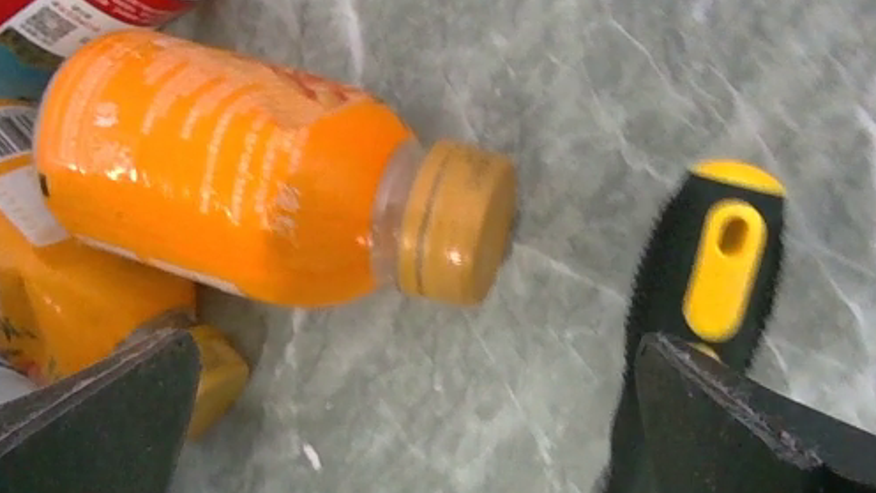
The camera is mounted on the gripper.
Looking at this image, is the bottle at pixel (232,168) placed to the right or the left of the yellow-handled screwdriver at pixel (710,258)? Left.
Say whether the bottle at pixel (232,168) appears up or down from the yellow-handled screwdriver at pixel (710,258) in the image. Up.
